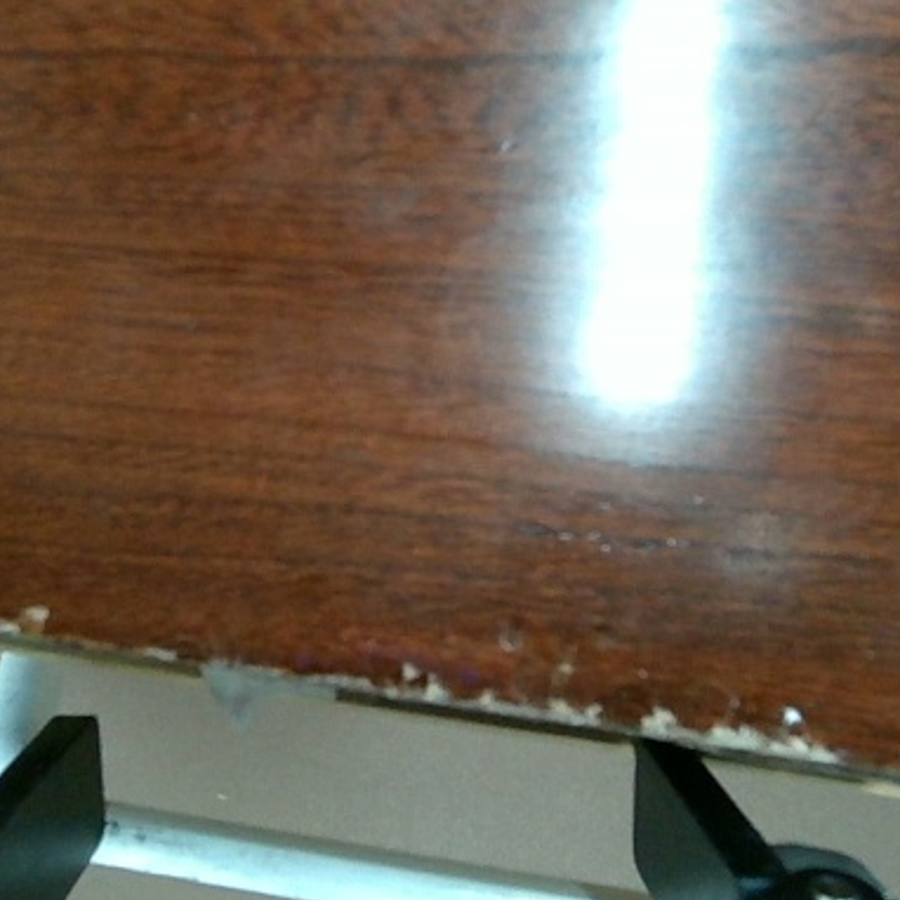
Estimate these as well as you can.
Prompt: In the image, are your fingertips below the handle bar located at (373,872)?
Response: No.

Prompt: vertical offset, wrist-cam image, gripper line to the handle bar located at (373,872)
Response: It's 24 mm down.

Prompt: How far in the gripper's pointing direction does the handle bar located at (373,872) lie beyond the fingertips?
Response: Looks like 8 mm.

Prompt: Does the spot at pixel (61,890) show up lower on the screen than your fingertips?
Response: Yes.

